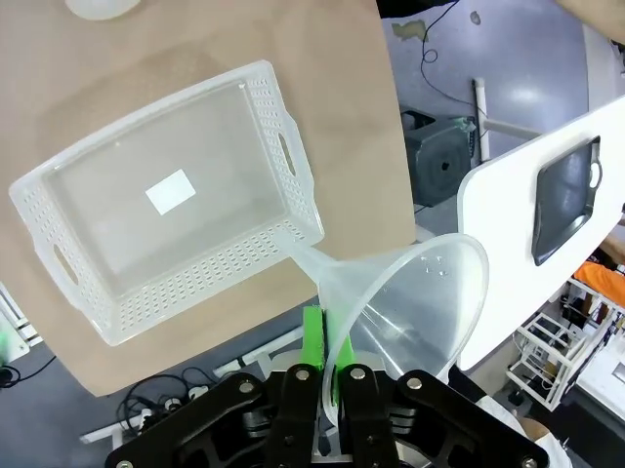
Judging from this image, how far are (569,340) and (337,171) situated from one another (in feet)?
12.291

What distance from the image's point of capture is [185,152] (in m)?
0.383

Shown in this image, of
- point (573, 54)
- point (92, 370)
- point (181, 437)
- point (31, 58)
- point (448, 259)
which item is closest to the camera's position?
point (181, 437)

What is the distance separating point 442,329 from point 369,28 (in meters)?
0.415

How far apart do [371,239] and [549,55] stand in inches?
99.81

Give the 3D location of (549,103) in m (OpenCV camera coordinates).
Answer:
(1.770, -1.010, 2.111)

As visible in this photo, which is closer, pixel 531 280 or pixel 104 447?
pixel 531 280

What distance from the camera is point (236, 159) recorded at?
1.361 feet

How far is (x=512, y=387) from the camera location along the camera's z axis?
3684mm

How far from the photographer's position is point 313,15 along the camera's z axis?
0.381 metres

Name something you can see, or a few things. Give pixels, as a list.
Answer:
- clear funnel [410,301]

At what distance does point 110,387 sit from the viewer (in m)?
0.443

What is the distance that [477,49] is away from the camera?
1.653 m

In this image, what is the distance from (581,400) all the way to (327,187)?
5.366 m

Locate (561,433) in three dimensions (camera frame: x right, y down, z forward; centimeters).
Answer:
(325.4, 257.7, 331.3)

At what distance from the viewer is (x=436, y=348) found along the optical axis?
169mm

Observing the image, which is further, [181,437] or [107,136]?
[107,136]

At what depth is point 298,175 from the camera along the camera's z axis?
0.389 m
